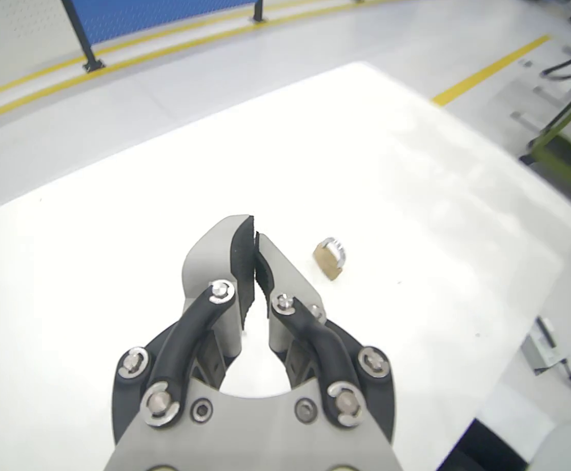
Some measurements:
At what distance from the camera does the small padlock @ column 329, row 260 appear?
Approximately 30.8 cm.
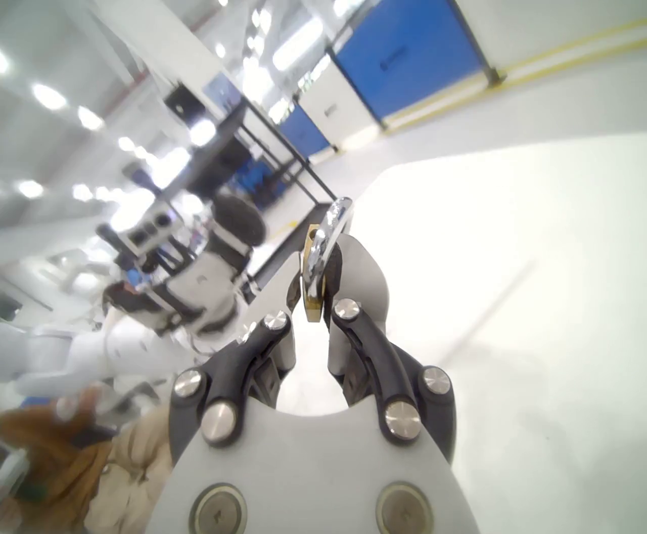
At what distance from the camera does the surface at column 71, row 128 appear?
Approximately 393.5 cm.
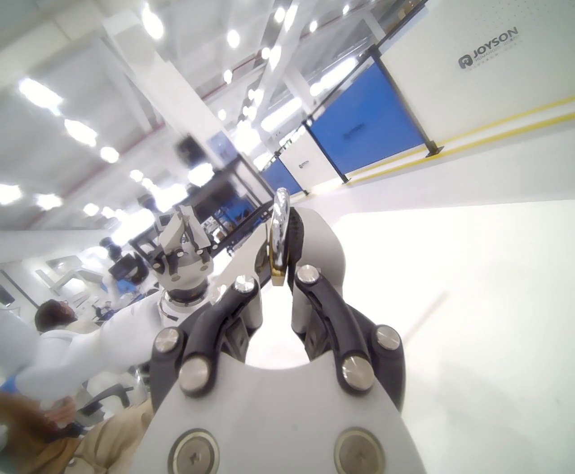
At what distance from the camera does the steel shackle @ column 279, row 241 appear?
Approximately 11.8 cm.
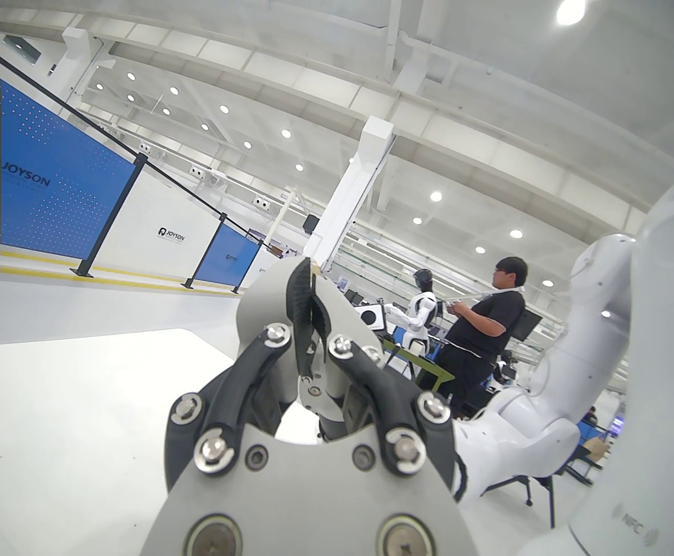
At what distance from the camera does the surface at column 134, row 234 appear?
Approximately 240.6 cm.
